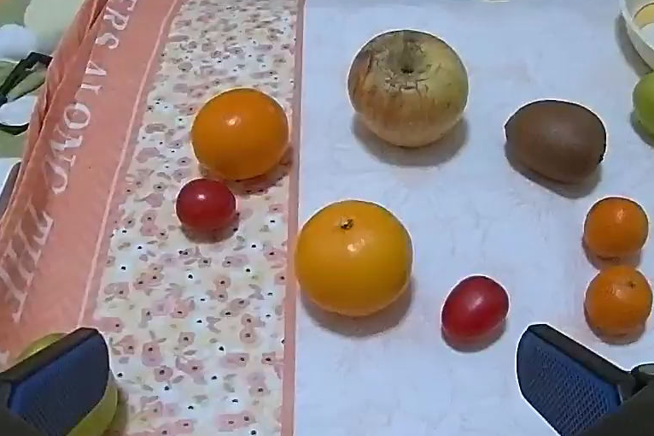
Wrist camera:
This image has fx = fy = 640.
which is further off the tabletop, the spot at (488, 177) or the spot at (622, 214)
The spot at (622, 214) is higher.
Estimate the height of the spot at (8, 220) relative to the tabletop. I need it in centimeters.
It's 4 cm up.
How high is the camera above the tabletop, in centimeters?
The camera is at 28 cm.
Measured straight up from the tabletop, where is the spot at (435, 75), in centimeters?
Its height is 5 cm.
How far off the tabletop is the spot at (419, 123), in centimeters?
It's 3 cm up.
